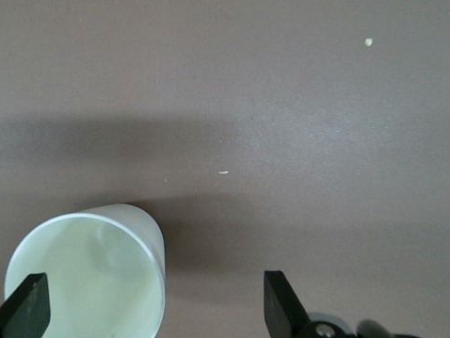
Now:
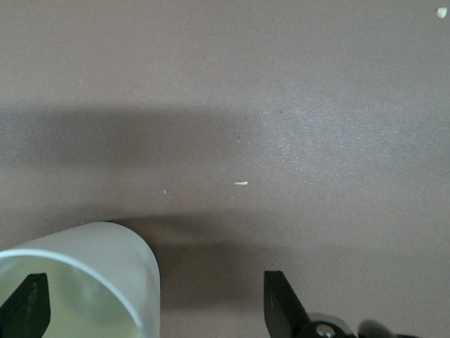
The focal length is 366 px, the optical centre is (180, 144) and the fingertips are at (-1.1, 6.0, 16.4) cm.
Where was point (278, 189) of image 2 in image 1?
[251, 176]
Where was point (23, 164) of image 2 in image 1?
[57, 162]
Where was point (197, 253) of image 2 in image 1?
[192, 227]
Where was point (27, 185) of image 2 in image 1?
[62, 177]
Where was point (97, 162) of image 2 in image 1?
[114, 159]
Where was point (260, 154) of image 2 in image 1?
[237, 150]
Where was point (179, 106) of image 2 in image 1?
[175, 115]
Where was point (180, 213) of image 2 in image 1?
[178, 196]
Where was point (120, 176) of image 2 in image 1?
[131, 169]
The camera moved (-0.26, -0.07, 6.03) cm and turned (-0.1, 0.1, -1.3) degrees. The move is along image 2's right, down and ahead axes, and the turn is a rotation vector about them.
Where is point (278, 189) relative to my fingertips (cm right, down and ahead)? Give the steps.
Match in image 1: (251, 176)
Lens distortion: small
Without the rotation = (251, 176) rotated by (0.1, -0.1, 1.3) degrees = (250, 177)
Disparity in x = 250 − 278 = -28 px
Pixels from centre = 250 − 180 = 70 px
Depth = (focal length × move right − pixels from centre × move ahead) / disparity = (366 × (-0.26) − 70 × 6.03) / (-28) = (-95.16 − 422.1) / (-28) = -517.26 / (-28) = 18.5 cm
Right of the camera = (x − centre x) × depth / focal length = (278 − 180) × 18.5 / 366 = 5.0 cm
Down from the camera = (y − centre y) × depth / focal length = (189 − 144) × 18.5 / 366 = 2.3 cm
From the fingertips = (right, down, depth) − fingertips = (5.0, 2.3, 18.5) − (-1.1, 6.0, 16.4) = (6.1, -3.7, 2.1) cm
If I closed now, would that point be between the fingertips? no
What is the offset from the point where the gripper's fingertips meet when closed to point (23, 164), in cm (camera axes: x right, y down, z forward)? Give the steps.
Match in image 1: (57, 162)
Lens distortion: small
Without the rotation = (57, 162) rotated by (0.1, -0.1, 1.3) degrees = (56, 159)
Disparity in x = 56 − 23 = 33 px
Pixels from centre = 56 − 180 = -124 px
Depth = (focal length × move right − pixels from centre × move ahead) / disparity = (366 × (-0.26) − (-124) × 6.03) / 33 = (-95.16 − (-747.72)) / 33 = 652.56 / 33 = 19.8 cm
Right of the camera = (x − centre x) × depth / focal length = (23 − 180) × 19.8 / 366 = -8.5 cm
Down from the camera = (y − centre y) × depth / focal length = (164 − 144) × 19.8 / 366 = 1.1 cm
From the fingertips = (right, down, depth) − fingertips = (-8.5, 1.1, 19.8) − (-1.1, 6.0, 16.4) = (-7.4, -4.9, 3.4) cm
If I closed now, would that point be between the fingertips? no
